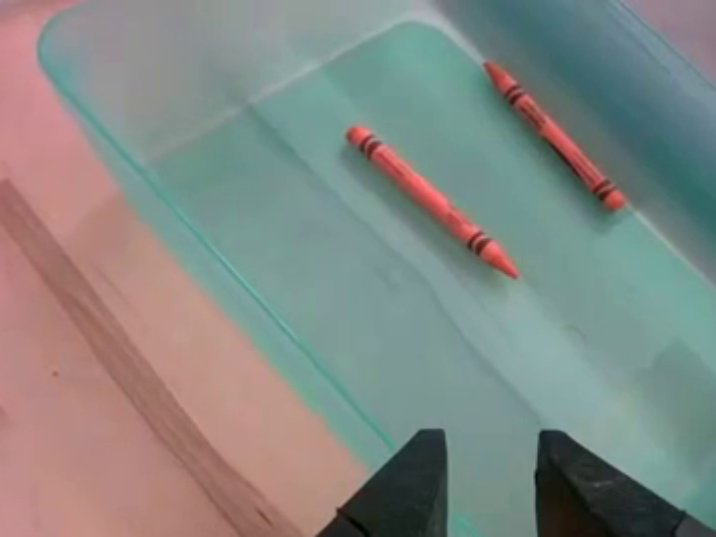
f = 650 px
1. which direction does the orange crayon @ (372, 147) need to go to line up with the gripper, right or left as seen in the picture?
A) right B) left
A
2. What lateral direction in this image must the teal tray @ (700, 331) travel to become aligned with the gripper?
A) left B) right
A
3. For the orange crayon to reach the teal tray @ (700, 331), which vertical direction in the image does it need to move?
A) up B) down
B
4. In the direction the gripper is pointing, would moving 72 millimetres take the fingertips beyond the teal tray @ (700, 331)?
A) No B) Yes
A
